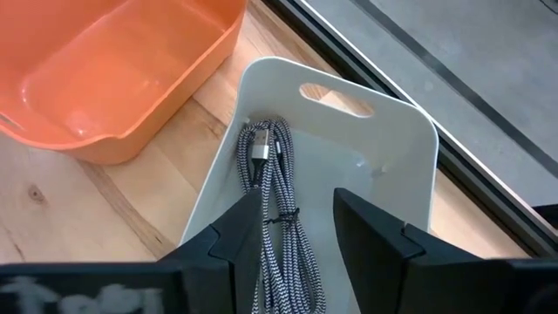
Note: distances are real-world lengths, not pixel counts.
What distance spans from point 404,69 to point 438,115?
0.282 meters

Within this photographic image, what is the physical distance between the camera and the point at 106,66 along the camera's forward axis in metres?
0.254

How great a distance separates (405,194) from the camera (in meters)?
0.195

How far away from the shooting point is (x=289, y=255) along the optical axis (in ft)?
0.674

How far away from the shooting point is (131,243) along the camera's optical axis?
21.2 centimetres

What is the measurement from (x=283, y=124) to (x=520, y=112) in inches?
69.12

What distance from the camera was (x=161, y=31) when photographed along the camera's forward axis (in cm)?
27.5

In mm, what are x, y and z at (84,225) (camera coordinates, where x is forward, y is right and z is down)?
(211, -146, 53)

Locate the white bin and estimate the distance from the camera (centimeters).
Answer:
(384,166), 23.8 centimeters

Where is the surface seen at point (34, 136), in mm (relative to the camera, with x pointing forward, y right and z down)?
(169, -147, -12)

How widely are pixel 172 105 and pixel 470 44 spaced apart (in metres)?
1.852

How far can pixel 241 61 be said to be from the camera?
0.279 meters

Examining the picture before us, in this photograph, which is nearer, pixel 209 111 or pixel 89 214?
pixel 89 214

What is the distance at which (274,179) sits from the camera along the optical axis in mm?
224

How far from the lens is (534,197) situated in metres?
1.283

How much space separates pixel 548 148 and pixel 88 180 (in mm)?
1910

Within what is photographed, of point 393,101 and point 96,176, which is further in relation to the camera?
point 96,176

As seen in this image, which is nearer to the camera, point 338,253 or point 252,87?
point 252,87
